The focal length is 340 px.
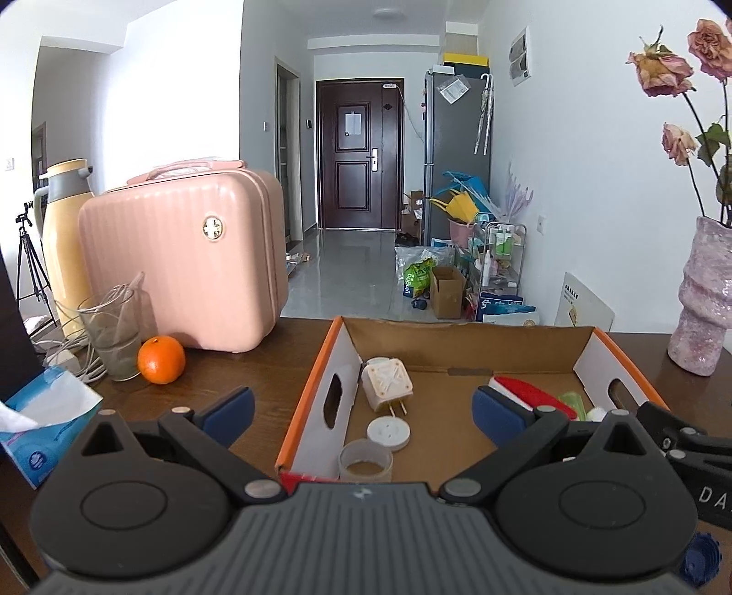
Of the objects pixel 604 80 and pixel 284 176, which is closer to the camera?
pixel 604 80

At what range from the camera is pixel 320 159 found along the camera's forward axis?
442.1 centimetres

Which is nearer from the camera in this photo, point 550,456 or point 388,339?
point 550,456

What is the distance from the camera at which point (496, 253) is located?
178.2 centimetres

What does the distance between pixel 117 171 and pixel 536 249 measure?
3511 millimetres

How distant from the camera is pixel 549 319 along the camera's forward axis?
4.797 ft

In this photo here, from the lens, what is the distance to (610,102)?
32.23 inches

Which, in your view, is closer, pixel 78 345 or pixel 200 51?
pixel 78 345

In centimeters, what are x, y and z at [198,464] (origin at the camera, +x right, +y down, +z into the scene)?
(-3.8, 3.7, 6.6)

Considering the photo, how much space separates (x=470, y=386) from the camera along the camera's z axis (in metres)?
0.385

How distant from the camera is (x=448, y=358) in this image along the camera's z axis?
0.404 meters

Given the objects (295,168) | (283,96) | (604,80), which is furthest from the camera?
(295,168)

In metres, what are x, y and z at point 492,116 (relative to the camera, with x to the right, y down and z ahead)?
(1.079, -1.576, 2.412)

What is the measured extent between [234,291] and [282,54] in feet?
11.925

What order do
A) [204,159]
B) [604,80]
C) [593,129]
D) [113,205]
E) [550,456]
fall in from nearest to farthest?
[550,456]
[113,205]
[204,159]
[604,80]
[593,129]

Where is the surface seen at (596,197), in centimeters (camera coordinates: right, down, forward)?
(88.6, -41.1, 104.1)

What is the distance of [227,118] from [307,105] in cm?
196.1

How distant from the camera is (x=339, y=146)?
4321 mm

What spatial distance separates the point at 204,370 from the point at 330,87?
4.695 m

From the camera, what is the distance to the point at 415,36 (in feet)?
10.816

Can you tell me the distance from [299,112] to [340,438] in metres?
4.141

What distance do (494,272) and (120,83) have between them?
11.892ft

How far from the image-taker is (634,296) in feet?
2.698
